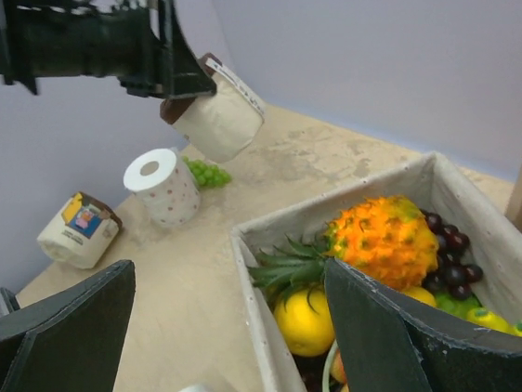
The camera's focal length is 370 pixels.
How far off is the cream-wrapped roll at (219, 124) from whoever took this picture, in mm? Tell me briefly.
I'd say 457 mm.
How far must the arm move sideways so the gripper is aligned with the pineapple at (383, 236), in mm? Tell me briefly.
Around 140 mm right.
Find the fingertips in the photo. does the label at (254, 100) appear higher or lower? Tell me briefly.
The label at (254, 100) is higher in the photo.
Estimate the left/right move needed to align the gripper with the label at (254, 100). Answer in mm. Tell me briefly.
It's 31 mm right.
